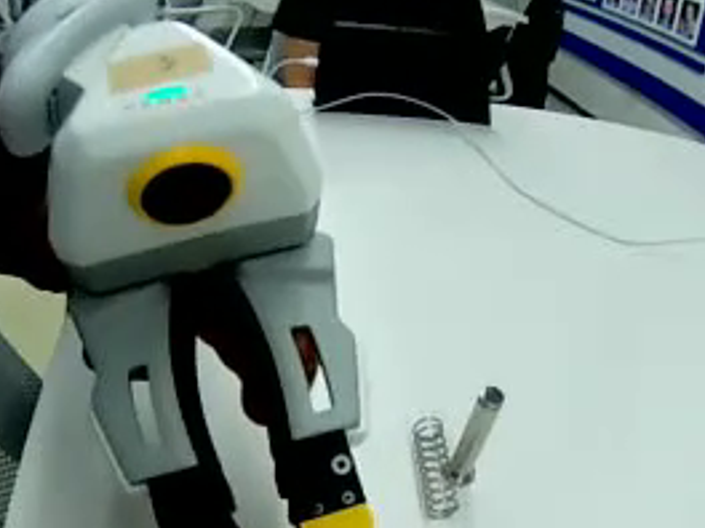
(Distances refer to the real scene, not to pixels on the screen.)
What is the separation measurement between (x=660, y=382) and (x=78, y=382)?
36.5cm

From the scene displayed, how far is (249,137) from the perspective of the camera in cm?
12.6

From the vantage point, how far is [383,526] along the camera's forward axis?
0.233 meters

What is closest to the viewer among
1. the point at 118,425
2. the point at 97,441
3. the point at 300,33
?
the point at 118,425

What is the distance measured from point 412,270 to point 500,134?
14.20 inches

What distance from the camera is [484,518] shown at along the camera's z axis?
24.1 centimetres

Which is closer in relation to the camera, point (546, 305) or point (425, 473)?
point (425, 473)

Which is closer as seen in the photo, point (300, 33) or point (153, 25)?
point (153, 25)

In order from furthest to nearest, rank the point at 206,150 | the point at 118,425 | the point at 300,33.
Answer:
the point at 300,33, the point at 118,425, the point at 206,150

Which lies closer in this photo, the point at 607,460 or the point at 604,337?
the point at 607,460

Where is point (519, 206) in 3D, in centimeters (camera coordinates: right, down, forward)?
(15.8, -5.7, 51.9)

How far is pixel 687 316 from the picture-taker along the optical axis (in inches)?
15.97

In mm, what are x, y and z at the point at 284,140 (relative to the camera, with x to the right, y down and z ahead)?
(-16, -30, 133)

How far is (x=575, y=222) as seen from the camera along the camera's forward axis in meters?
0.508

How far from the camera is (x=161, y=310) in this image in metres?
0.161

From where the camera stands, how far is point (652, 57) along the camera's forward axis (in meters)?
2.767

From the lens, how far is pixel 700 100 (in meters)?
2.425

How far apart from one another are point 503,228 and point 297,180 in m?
0.363

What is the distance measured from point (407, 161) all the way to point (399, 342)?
0.922ft

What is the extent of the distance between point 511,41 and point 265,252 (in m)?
2.311

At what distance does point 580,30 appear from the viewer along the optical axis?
3445 millimetres

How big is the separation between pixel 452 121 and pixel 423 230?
24.8 centimetres

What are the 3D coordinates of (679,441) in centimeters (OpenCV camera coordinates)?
(20.3, 10.1, 29.2)
